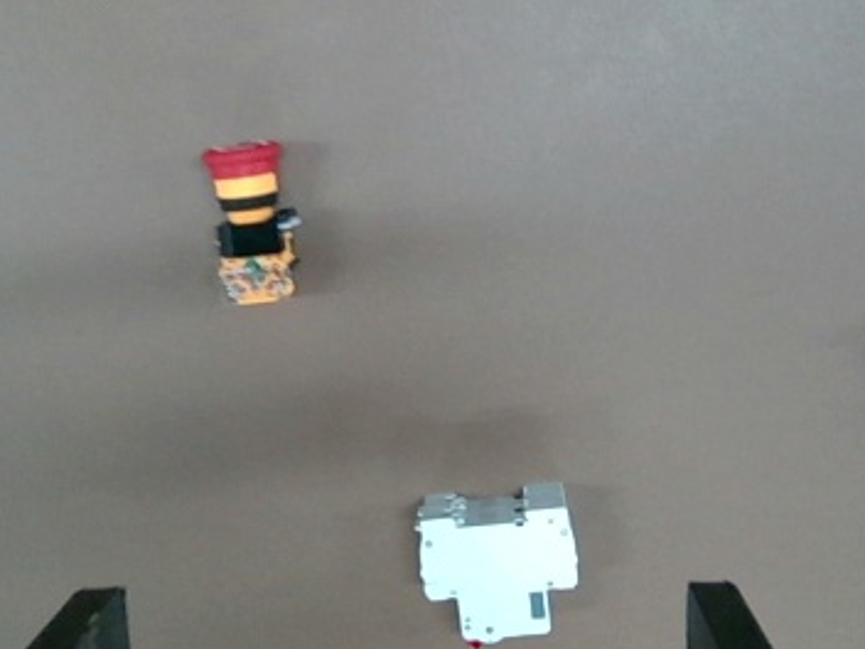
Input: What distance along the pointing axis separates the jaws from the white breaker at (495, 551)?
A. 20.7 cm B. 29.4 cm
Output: B. 29.4 cm
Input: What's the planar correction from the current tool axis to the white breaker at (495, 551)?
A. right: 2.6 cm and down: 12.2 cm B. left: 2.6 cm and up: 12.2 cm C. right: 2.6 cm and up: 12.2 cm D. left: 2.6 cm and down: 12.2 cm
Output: A. right: 2.6 cm and down: 12.2 cm
